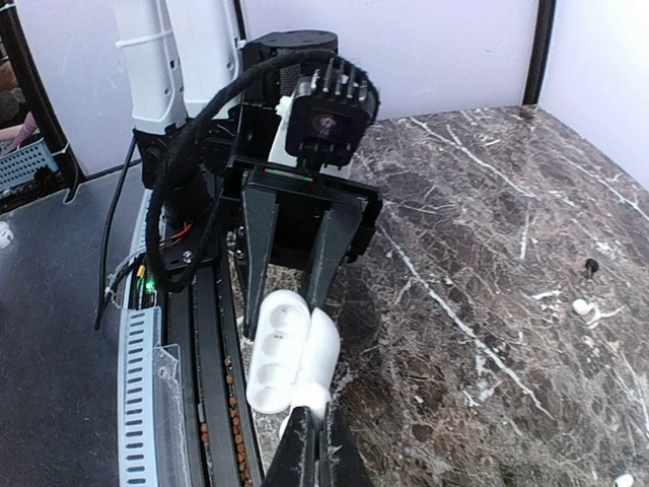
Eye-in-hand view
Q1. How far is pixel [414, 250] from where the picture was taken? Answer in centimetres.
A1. 38 cm

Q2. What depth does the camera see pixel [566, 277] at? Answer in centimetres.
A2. 32 cm

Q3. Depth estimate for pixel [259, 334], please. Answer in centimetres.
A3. 16 cm

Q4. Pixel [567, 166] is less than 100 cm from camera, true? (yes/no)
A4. Yes

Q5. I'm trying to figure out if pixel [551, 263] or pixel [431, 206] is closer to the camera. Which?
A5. Pixel [551, 263]

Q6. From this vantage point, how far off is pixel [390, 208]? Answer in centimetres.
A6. 43 cm

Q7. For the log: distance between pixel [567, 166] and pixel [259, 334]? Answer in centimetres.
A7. 58 cm

